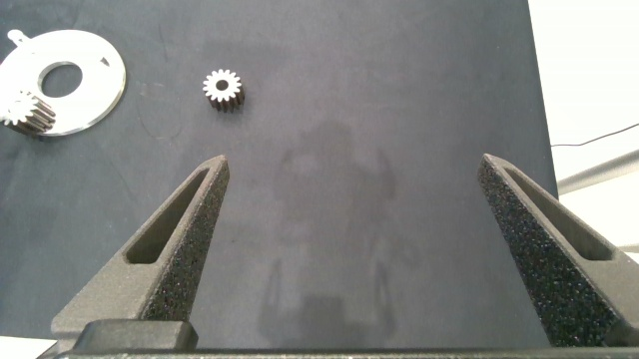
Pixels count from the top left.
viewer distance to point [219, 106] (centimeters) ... 38
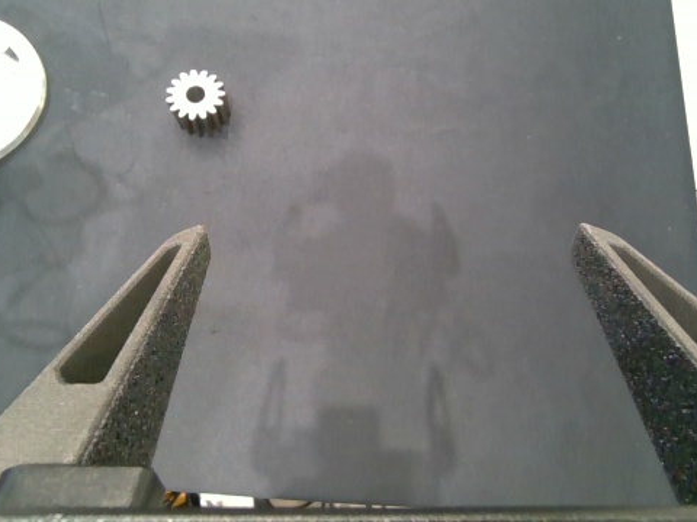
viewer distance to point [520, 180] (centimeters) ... 37
